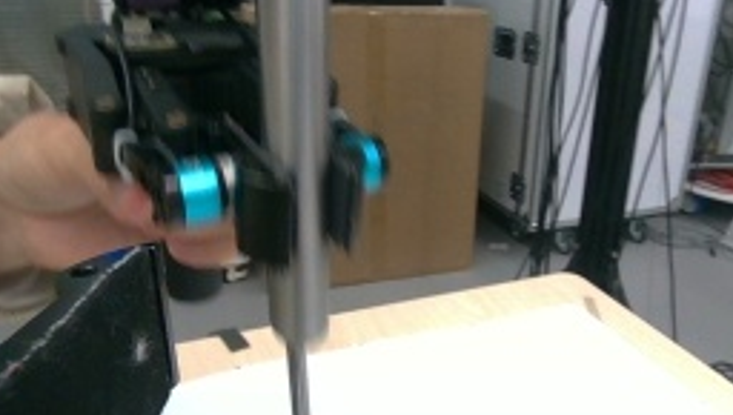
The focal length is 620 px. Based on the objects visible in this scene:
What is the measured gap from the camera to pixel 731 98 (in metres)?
2.817

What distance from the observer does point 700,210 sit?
2760 mm

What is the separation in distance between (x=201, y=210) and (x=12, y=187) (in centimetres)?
14.4

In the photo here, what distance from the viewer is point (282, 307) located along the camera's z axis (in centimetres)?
14.4

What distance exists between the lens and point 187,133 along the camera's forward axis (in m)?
0.163

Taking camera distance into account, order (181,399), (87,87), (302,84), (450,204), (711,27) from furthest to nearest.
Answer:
(711,27), (450,204), (181,399), (87,87), (302,84)

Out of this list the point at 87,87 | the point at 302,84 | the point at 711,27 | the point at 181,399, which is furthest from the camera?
the point at 711,27

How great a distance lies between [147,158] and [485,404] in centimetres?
45.7

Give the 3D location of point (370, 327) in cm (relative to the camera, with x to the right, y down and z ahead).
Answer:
(0.6, 13.1, 67.4)

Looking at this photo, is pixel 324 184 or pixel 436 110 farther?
pixel 436 110

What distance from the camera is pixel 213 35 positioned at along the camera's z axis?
0.205 m

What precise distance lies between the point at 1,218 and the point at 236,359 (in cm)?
38.7

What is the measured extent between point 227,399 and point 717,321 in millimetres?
1867

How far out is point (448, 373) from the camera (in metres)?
0.585

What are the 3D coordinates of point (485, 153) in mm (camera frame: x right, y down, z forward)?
(486, -219, 2527)

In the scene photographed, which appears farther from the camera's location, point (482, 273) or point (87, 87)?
point (482, 273)

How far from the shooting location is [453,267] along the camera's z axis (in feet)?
7.210

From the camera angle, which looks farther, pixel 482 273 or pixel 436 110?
pixel 482 273

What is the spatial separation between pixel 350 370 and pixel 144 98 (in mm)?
459

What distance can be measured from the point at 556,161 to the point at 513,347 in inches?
32.73

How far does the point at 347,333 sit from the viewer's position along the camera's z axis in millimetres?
662

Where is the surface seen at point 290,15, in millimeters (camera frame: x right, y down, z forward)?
(-15, -37, 125)

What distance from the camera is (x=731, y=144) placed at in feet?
9.362
